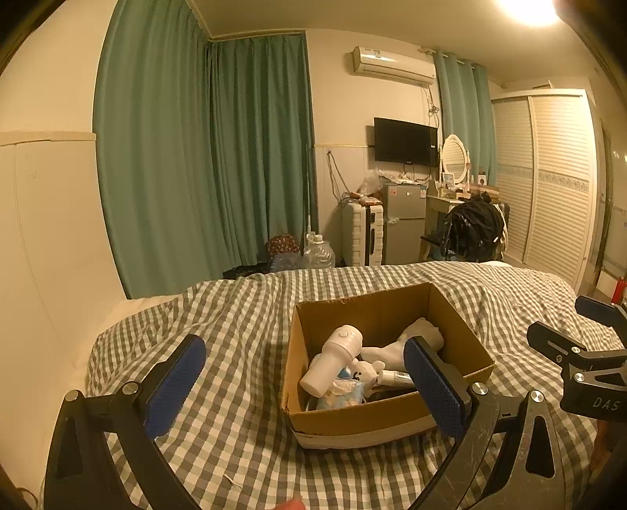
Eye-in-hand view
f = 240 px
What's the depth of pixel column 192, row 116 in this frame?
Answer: 1.33 meters
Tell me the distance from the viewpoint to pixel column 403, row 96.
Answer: 1.83 meters
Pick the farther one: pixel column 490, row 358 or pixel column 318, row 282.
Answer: pixel column 318, row 282
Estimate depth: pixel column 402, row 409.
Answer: 0.18 meters
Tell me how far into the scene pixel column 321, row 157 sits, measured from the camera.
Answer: 2.07 meters
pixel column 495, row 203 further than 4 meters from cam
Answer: no
